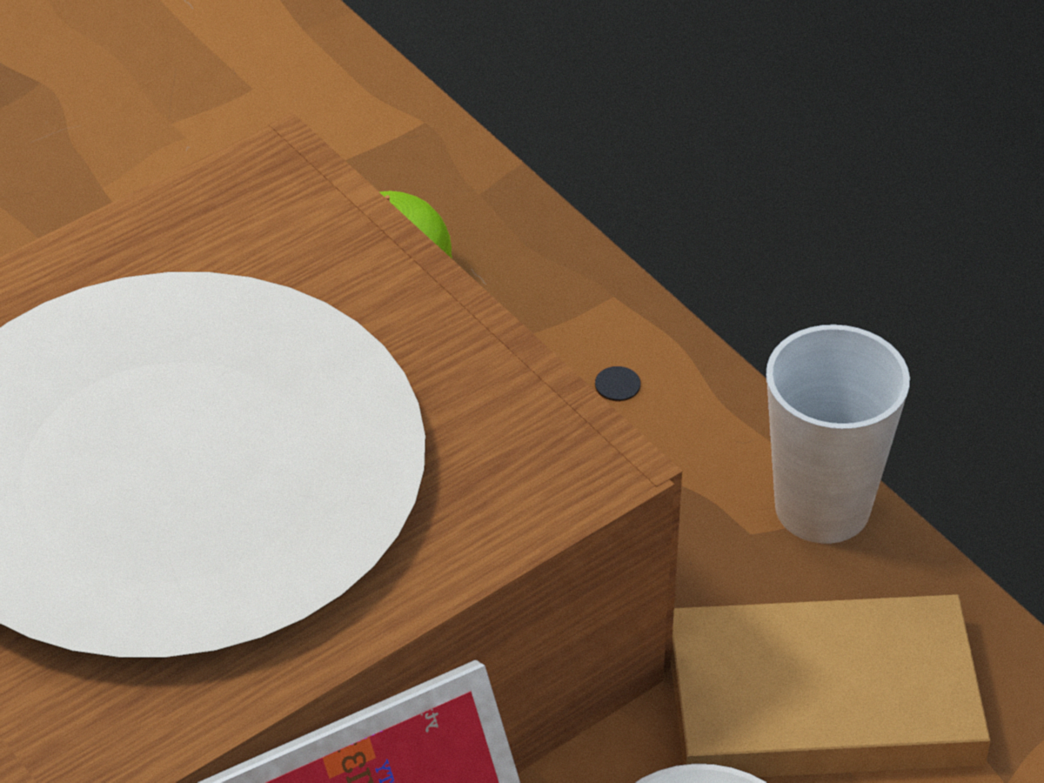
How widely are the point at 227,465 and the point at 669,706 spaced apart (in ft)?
0.856

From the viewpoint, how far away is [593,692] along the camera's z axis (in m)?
1.355

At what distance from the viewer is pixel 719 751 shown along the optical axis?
4.387 feet

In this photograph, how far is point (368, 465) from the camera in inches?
50.32

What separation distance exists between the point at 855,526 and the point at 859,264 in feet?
1.553

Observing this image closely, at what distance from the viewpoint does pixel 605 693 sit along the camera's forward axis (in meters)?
1.364

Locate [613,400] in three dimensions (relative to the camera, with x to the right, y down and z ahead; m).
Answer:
(0.050, 0.005, 1.525)

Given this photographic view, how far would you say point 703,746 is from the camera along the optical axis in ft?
4.394

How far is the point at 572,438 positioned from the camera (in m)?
1.304

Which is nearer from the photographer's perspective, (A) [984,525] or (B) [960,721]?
(B) [960,721]

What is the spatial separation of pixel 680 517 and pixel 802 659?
0.126 meters

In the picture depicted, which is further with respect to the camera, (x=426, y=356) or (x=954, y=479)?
(x=954, y=479)

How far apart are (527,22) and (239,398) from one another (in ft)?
2.844

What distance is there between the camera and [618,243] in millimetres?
2165

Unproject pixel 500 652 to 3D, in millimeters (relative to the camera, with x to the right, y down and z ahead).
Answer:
(-10, 120, 1276)

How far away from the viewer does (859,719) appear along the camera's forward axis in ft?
4.429

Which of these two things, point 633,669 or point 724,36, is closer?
point 633,669
